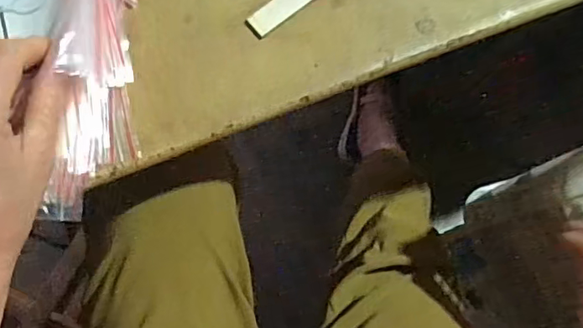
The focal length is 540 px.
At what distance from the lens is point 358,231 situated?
75.5 centimetres

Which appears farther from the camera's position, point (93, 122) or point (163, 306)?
point (163, 306)

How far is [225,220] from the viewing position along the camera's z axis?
434 millimetres

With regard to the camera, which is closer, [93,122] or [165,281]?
[93,122]

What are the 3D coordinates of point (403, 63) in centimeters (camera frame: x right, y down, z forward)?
(6.9, -6.3, 37.1)

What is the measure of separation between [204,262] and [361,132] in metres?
0.684

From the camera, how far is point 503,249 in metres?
0.703

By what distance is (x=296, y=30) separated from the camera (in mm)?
366

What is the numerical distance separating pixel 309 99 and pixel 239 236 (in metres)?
0.152

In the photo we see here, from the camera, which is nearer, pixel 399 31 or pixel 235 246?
pixel 399 31

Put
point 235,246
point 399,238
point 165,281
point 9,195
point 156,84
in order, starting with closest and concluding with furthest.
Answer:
point 9,195 → point 156,84 → point 165,281 → point 235,246 → point 399,238

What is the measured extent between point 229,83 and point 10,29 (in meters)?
0.143

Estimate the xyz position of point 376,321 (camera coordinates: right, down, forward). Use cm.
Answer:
(8.4, 16.3, 56.5)

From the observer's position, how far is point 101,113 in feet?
1.058

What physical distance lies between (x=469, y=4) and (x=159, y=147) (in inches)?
8.71

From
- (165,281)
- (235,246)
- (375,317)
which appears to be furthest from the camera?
(375,317)

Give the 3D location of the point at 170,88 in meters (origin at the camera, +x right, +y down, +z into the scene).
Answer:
(-0.078, -0.048, 0.345)

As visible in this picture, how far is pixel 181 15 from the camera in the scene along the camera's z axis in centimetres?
36.0

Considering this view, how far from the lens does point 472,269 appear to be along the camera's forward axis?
0.760m

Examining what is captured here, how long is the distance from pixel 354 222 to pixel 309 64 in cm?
45.4

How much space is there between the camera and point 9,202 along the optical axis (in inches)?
10.32

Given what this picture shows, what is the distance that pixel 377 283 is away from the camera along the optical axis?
0.628m

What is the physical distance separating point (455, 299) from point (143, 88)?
0.454m
